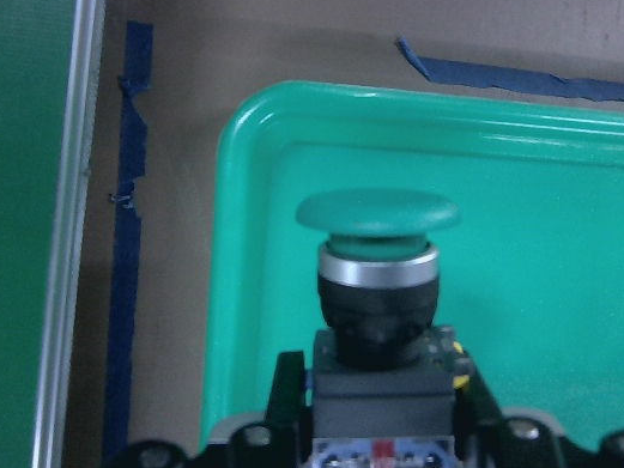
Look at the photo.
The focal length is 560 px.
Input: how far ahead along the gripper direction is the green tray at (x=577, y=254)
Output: Close to 9.4 cm.
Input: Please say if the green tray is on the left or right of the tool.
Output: right
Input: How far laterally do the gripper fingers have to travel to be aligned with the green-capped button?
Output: 0.3 cm to the left, approximately.
